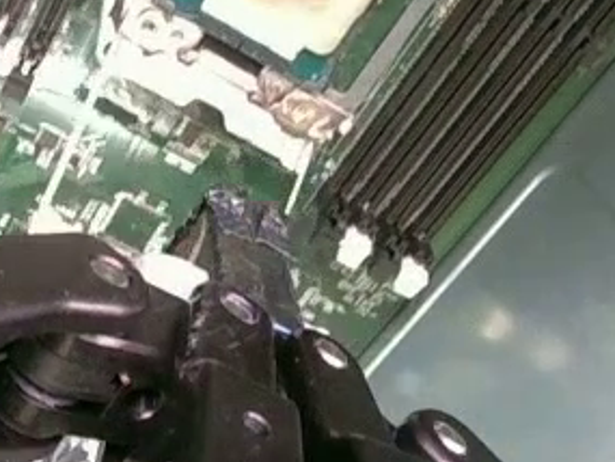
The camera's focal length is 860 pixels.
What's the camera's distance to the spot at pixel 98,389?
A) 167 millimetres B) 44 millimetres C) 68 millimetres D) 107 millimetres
D) 107 millimetres
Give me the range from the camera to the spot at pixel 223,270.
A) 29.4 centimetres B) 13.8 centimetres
B) 13.8 centimetres
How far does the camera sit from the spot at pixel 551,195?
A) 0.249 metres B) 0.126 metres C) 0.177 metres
A) 0.249 metres
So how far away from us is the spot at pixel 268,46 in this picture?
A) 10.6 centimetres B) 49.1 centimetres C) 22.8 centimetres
C) 22.8 centimetres
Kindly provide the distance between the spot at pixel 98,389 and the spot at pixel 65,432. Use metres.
0.007 metres
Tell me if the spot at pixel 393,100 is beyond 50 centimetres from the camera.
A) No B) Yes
A) No
